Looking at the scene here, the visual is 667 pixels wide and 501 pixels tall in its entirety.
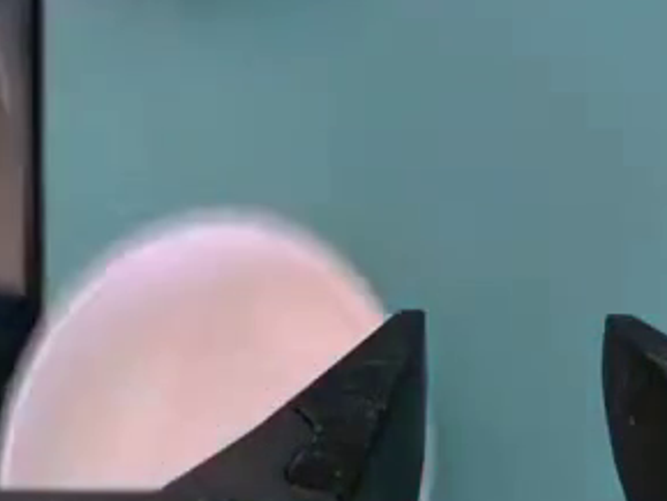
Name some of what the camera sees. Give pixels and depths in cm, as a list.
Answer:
- white bowl (174, 352): 31.4 cm

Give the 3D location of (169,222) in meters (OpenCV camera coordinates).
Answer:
(-0.078, -0.014, 0.377)

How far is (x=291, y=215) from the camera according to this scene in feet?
1.126

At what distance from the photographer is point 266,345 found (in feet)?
1.004

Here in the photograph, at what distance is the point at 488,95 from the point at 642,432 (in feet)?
0.808

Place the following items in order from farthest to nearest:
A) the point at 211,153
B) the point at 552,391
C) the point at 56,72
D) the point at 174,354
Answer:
the point at 56,72
the point at 211,153
the point at 174,354
the point at 552,391

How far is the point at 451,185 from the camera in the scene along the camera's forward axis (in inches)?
12.14

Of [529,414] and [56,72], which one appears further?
[56,72]

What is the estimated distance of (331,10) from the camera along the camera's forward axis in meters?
0.364

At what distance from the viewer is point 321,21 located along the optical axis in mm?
365

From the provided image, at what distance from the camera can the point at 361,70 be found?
1.135ft

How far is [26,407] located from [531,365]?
0.198m

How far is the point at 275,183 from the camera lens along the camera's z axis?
35.3cm

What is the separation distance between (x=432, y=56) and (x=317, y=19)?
70 mm

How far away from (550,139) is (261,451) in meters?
0.252

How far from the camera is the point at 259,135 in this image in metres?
0.366

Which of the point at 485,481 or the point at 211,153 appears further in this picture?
the point at 211,153

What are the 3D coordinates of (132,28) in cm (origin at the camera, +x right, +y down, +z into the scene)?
(-11.0, -12.4, 42.9)
